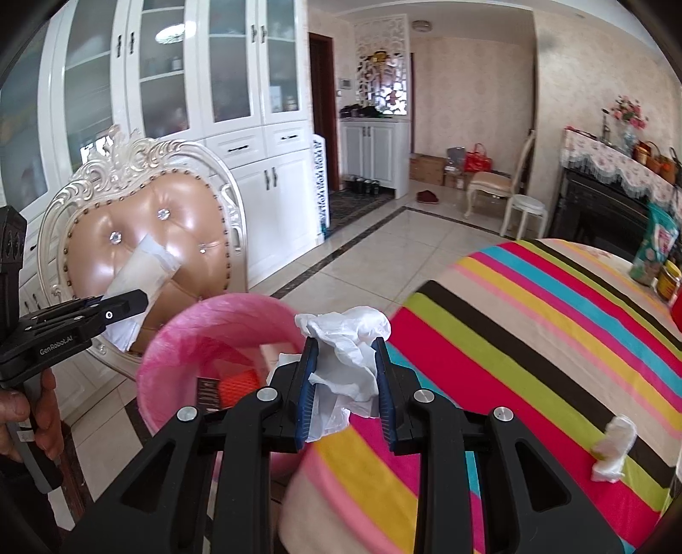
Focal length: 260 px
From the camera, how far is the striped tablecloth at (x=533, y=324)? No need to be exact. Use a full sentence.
Relative to the camera, the striped tablecloth at (x=533, y=324) sits at a depth of 0.34 meters.
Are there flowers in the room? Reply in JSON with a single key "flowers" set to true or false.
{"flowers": true}
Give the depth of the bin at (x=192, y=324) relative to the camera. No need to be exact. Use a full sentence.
The bin at (x=192, y=324) lies at roughly 0.34 meters from the camera.
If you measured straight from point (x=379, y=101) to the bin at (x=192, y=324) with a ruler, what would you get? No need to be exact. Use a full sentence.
The 3D distance between point (x=379, y=101) and the bin at (x=192, y=324) comes to 3.38 meters.
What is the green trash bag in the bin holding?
The bag is pink, not green.
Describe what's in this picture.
A black gripper holds a crumpled white tissue between a lined waste bin and a table with a colorful striped cloth, in a home with white cabinets and an ornate tufted chair.
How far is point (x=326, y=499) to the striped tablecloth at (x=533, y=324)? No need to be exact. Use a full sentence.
Measured in 3D, the distance from point (x=326, y=499) to the striped tablecloth at (x=533, y=324) is 0.38 meters.
